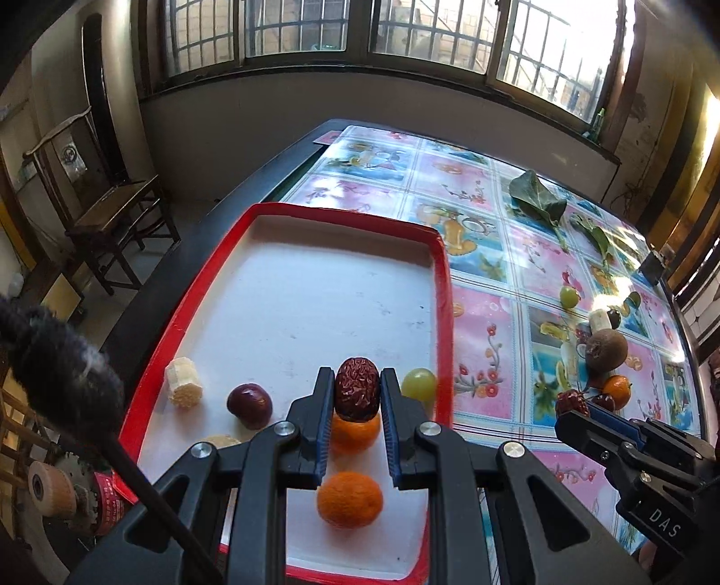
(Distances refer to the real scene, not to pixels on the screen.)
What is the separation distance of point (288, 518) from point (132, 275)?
1.30 metres

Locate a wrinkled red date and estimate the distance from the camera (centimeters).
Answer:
(357, 388), 11.1 centimeters

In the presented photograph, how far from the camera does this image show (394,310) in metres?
0.23

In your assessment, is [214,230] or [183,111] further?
[183,111]

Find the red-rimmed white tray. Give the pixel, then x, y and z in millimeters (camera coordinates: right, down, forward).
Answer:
[216, 266], at (-127, -34, 226)

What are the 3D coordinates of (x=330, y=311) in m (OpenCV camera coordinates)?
(-0.021, 0.006, 0.225)

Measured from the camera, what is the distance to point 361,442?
0.458 ft

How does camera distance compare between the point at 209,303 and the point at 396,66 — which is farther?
the point at 396,66

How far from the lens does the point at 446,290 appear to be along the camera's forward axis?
214 mm

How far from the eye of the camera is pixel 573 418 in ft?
0.34

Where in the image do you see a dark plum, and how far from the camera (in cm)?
(250, 405), 15.1 cm

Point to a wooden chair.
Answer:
(108, 198)

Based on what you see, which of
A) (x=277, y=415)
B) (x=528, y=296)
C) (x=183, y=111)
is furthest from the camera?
(x=183, y=111)

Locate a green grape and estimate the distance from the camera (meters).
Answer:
(419,384), 0.172 meters

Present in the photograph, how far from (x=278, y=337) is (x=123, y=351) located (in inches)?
6.01

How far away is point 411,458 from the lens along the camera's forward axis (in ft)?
0.23

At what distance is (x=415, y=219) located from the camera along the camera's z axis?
0.32 meters

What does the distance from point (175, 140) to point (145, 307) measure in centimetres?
165.8

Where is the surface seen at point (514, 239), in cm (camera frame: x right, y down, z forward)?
(20.8, -8.5, 31.8)

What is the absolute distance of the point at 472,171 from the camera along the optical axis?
1.360ft

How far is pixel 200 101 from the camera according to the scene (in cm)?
101.5

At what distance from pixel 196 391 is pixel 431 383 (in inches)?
6.24
